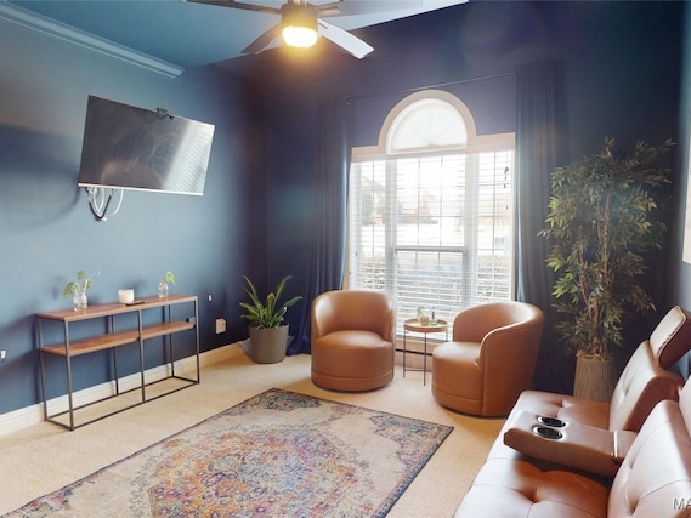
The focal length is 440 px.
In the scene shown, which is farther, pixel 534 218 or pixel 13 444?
pixel 534 218

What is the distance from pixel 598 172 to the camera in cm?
300

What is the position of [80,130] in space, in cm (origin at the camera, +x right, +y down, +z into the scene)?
(-202, -99, 348)

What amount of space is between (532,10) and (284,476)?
13.2 feet

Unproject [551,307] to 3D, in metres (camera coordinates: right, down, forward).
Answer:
(1.73, 0.41, 3.64)

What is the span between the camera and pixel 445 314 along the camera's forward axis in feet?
14.2

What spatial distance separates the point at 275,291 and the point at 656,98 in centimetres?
410

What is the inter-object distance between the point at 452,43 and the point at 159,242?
3.26 metres

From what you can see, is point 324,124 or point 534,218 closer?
point 534,218

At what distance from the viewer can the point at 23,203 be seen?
3.16 meters

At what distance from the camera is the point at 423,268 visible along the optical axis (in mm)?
4434

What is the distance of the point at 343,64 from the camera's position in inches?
184

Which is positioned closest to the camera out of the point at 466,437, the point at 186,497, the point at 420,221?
the point at 186,497

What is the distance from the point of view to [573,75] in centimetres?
359

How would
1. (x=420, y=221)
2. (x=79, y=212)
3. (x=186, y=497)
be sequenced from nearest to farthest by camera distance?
(x=186, y=497) → (x=79, y=212) → (x=420, y=221)

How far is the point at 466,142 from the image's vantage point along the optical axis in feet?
13.5

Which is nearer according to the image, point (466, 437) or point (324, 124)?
point (466, 437)

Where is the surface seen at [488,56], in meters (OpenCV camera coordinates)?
(1.29, -1.82, 3.94)

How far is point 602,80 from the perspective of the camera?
348 cm

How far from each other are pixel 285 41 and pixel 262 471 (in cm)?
239

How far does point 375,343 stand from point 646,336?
7.01ft

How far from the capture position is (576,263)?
3144 millimetres

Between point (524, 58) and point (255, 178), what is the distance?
302 centimetres
